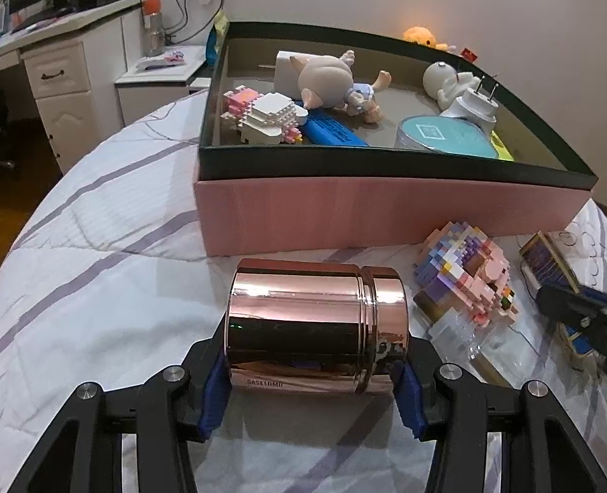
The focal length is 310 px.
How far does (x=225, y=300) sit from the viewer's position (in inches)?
5.11

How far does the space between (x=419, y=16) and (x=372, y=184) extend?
1.328m

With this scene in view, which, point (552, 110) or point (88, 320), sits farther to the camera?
point (552, 110)

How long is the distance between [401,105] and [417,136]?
13.2 cm

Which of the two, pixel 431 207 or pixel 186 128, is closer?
pixel 431 207

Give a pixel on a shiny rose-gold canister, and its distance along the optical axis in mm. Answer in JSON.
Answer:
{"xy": [316, 325], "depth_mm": 88}

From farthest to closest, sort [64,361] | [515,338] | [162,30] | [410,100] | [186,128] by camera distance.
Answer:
1. [162,30]
2. [410,100]
3. [186,128]
4. [515,338]
5. [64,361]

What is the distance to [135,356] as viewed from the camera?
0.106m

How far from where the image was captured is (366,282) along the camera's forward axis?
0.098m

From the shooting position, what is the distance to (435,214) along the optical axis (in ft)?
0.485

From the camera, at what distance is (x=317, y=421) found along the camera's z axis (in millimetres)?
103

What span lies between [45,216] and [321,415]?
0.187 meters

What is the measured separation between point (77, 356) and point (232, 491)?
82mm

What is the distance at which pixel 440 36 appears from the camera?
1.017 m

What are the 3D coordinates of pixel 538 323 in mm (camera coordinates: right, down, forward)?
(139, 48, 141)

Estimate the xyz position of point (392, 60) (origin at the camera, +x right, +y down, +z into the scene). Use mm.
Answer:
(100, -208, 291)

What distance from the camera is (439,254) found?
0.136m

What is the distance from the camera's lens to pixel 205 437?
0.067 m
